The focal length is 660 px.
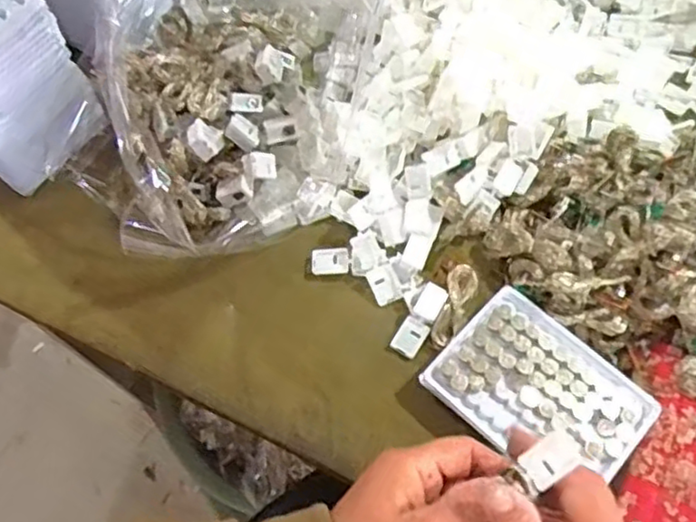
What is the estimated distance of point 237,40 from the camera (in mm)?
514

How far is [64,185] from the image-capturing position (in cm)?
51.9

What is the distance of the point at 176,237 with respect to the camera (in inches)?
17.74

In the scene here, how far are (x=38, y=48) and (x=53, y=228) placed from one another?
5.19 inches

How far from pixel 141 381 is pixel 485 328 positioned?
0.74 metres

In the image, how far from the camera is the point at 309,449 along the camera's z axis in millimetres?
440

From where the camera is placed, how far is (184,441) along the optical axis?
102.0cm

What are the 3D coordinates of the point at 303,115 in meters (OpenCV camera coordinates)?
(-0.035, -0.113, 0.509)

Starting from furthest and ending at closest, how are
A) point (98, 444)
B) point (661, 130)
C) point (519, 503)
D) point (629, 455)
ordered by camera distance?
point (98, 444)
point (661, 130)
point (629, 455)
point (519, 503)

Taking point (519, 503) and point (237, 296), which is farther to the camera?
point (237, 296)

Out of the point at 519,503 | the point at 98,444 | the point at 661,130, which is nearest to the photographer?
the point at 519,503

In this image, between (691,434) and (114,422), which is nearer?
(691,434)

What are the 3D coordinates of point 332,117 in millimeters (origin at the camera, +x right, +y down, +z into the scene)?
(-13, -115, 526)

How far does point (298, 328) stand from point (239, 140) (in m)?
0.15

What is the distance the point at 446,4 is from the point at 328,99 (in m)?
0.12

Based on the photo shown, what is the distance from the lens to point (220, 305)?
48.6cm

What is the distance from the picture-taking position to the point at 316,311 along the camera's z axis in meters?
0.48

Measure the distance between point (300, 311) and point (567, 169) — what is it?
22.3cm

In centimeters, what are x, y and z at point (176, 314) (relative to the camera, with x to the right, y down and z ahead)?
(-12.7, 4.0, 48.7)

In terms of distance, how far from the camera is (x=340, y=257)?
494 mm

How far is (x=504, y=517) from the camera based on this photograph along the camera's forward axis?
315 mm

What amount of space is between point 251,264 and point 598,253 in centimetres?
25.1

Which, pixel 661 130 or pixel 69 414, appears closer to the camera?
pixel 661 130
